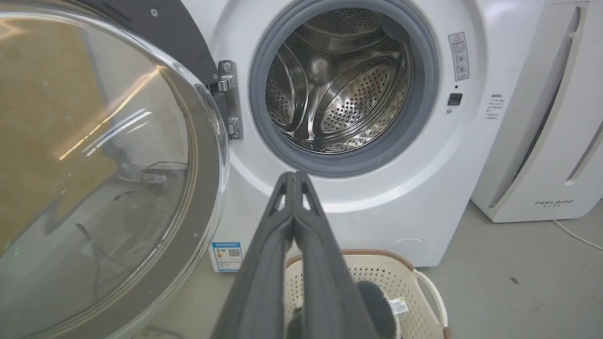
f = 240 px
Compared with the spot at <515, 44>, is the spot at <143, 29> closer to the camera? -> yes
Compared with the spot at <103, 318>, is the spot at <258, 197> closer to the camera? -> no
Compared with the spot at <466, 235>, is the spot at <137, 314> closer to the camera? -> yes
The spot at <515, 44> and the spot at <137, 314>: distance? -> 65.3 cm
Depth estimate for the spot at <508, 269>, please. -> 67.7 cm
